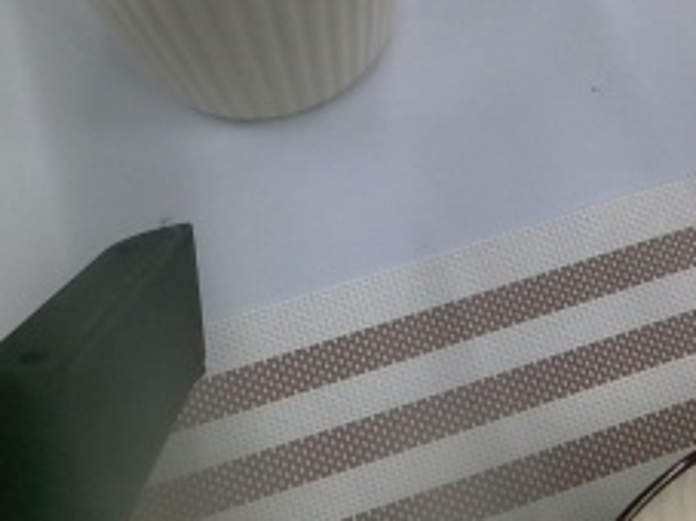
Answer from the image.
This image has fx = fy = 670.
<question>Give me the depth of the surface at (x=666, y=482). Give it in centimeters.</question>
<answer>about 14.5 cm</answer>
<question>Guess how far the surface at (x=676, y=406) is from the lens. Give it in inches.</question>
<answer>about 7.1 in</answer>
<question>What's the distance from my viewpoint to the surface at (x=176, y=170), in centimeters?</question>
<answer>about 19.9 cm</answer>
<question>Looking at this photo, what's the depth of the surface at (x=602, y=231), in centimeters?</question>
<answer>about 19.0 cm</answer>
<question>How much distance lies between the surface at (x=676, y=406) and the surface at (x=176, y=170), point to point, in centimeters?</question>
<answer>about 15.7 cm</answer>
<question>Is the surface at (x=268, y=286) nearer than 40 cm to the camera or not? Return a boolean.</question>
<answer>true</answer>
